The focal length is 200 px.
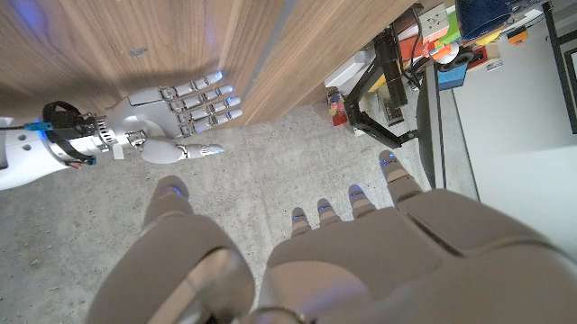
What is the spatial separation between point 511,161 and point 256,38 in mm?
2232

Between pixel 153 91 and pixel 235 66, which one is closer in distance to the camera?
pixel 153 91

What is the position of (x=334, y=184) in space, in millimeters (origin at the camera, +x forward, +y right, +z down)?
(1063, 237, 59)

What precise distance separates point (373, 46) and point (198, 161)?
2.221ft

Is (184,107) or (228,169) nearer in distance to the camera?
(184,107)

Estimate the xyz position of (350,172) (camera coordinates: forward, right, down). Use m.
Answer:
(1.130, 0.344, 0.002)

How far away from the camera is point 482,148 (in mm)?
1740

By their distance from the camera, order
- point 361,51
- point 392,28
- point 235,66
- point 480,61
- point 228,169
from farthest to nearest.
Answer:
1. point 480,61
2. point 228,169
3. point 361,51
4. point 392,28
5. point 235,66

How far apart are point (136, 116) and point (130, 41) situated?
0.332ft

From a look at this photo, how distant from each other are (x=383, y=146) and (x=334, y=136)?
403mm

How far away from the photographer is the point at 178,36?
0.948ft

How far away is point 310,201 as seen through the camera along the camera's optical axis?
97.9 cm

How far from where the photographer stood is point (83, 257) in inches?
23.18

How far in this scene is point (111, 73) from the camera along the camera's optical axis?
1.054 ft

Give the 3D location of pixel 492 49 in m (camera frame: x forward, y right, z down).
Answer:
(1.393, 1.417, -0.783)

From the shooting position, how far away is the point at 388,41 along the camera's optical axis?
48.9cm

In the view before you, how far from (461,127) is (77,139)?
2460 millimetres

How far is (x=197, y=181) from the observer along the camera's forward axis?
0.756m

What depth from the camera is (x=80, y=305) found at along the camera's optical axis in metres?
0.572

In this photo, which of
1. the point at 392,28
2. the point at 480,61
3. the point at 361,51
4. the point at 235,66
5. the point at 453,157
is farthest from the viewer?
the point at 453,157

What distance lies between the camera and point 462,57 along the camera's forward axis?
0.824 metres

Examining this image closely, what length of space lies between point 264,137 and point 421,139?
603mm

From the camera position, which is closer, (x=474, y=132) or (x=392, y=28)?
(x=392, y=28)
